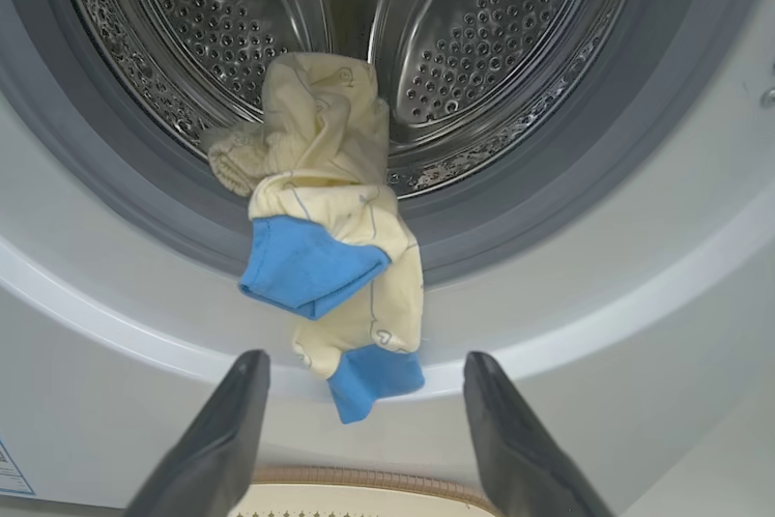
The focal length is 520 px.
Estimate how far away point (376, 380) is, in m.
0.295
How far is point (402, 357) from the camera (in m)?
0.291
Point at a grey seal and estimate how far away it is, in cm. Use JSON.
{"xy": [116, 170], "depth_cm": 23.9}
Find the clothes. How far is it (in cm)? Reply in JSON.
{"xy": [336, 241], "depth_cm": 22.7}
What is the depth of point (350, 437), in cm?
34.5
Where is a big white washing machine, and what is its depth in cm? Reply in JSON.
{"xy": [667, 241], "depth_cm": 25.5}
